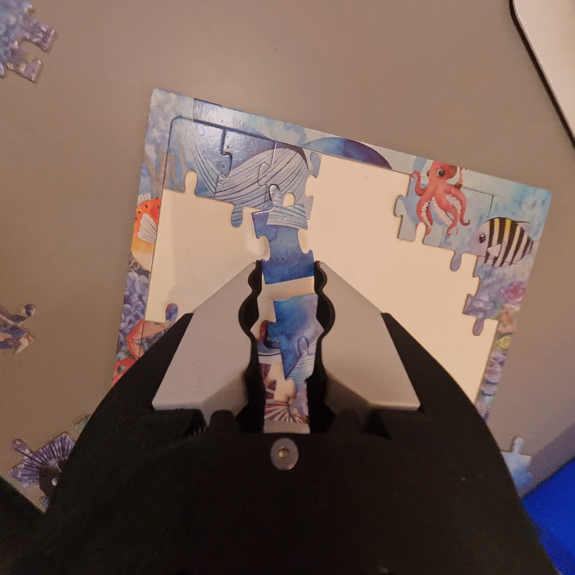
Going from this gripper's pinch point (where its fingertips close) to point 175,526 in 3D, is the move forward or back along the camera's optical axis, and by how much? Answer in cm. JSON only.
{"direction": "back", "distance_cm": 11.2}

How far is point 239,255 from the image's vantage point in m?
0.174

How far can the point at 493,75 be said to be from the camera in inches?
6.95

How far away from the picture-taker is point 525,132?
18.3 centimetres

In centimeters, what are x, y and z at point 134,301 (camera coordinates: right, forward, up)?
(-10.8, 17.0, -1.0)

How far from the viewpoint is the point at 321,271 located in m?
0.121

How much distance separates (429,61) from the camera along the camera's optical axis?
17.1 centimetres

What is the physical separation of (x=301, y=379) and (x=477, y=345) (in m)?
0.149

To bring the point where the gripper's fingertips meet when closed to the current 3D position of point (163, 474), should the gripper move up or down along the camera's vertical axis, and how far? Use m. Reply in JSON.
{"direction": "down", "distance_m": 0.051}

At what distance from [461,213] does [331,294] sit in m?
0.154

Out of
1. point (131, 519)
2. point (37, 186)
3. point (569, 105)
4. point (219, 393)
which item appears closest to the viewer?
point (131, 519)

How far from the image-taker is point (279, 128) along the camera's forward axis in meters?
0.167

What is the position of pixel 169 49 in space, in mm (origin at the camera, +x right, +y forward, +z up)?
(-76, 155, 153)

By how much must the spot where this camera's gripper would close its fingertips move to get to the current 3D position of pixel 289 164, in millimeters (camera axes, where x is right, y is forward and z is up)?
(1, 18, 72)

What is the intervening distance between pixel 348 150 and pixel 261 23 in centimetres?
9.8

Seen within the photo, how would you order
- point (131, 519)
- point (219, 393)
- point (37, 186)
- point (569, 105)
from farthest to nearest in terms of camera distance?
point (569, 105)
point (37, 186)
point (219, 393)
point (131, 519)

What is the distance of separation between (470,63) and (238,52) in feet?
0.540

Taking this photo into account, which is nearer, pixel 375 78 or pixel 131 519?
pixel 131 519

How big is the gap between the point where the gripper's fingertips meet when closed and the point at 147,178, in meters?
0.112

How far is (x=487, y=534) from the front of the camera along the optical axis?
0.040 m

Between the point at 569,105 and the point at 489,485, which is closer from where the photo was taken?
the point at 489,485

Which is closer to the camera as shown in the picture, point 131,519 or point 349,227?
point 131,519

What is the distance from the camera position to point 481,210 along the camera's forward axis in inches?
7.37

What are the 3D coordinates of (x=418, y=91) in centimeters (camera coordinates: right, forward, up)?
(9.4, 17.3, 14.0)

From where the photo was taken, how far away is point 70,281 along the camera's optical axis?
16.4 centimetres

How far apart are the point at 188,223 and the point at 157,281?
4.7 centimetres

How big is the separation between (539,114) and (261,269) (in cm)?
24.3
